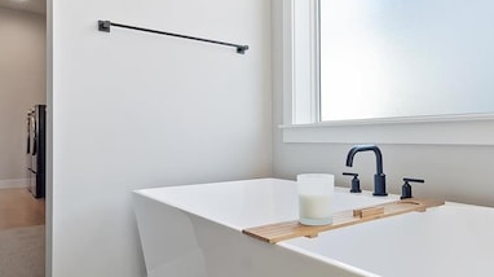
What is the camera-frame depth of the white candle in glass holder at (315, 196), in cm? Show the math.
Edges: (315, 173), (315, 225)
Actual span across the line of sight: about 14.8 cm
Span in pixels = 225 - 173 = 52 px
Focal length: about 380 px
Distance = focal length * actual span / span in pixels = 380 * 14.8 / 52 = 108.2 cm
